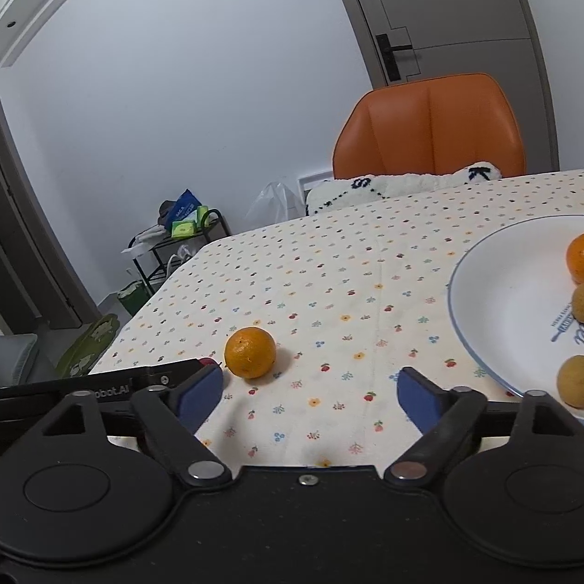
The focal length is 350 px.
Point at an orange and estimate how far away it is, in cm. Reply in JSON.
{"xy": [250, 347], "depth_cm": 24.3}
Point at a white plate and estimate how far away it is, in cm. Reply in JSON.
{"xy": [510, 290], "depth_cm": 22.6}
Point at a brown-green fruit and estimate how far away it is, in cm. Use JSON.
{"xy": [579, 378], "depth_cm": 13.0}
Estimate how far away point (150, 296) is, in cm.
208.1
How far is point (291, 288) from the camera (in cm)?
35.6
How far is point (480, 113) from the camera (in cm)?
58.9
